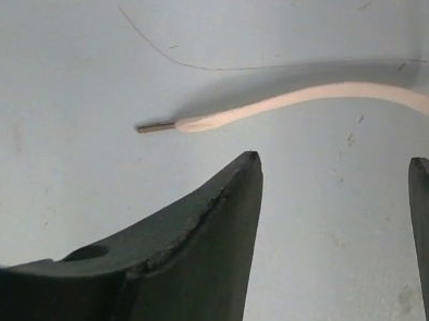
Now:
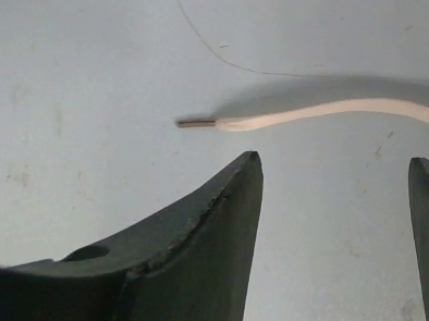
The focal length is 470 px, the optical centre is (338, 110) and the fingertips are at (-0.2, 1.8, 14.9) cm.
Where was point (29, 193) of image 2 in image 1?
out of view
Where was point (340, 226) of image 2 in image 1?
[320, 218]
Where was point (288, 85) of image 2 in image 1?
[245, 79]
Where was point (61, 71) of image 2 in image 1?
[13, 89]
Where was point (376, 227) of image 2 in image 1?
[358, 216]
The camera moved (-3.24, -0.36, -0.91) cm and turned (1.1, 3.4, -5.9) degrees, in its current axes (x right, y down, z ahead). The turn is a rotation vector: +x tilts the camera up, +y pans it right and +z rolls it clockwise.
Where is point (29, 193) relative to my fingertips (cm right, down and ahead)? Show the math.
Match in image 1: out of view, so can't triangulate
Depth ≈ 21.6 cm
Right of the camera ≈ -14.4 cm
Down from the camera ≈ 3.8 cm
Offset = (right, down, depth) − fingertips = (-14.4, 3.8, 21.6) − (-0.2, 1.8, 14.9) = (-14.2, 2.0, 6.7) cm
Would the fingertips close on that exact spot? no
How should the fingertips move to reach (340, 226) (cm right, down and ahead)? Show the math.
Match in image 1: (320, 218)
Lens distortion: small
Without the rotation = (320, 218) rotated by (-1.1, -3.4, 5.9) degrees = (280, 224)
Shift in x = 280 − 340 = -60 px
Pixels from centre = 280 − 338 = -58 px
Depth = (focal length × move right − pixels from centre × move ahead) / shift = (470 × (-3.24) − (-58) × (-0.91)) / (-60) = (-1522.8 − 52.78) / (-60) = -1575.58 / (-60) = 26.3 cm
Right of the camera = (x − centre x) × depth / focal length = (340 − 338) × 26.3 / 470 = 0.1 cm
Down from the camera = (y − centre y) × depth / focal length = (226 − 110) × 26.3 / 470 = 6.5 cm
Offset = (right, down, depth) − fingertips = (0.1, 6.5, 26.3) − (-0.2, 1.8, 14.9) = (0.3, 4.7, 11.4) cm
Would the fingertips close on that exact spot? no
